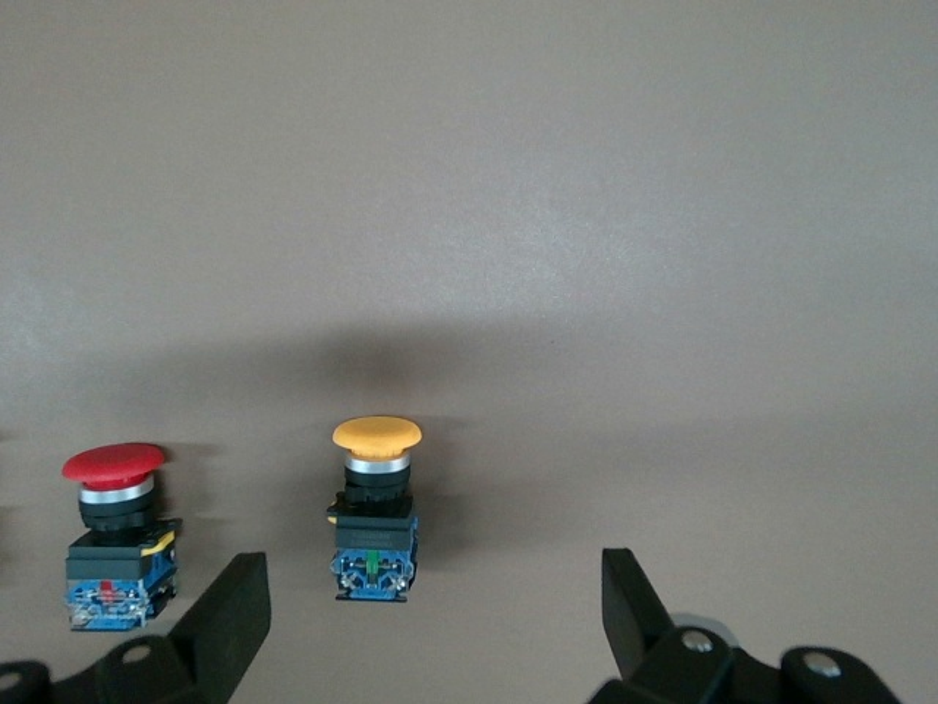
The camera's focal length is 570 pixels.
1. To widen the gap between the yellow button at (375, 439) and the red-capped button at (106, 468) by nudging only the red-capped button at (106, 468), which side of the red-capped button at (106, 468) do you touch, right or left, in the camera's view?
Right
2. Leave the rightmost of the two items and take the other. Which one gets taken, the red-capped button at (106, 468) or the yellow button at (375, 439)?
The red-capped button
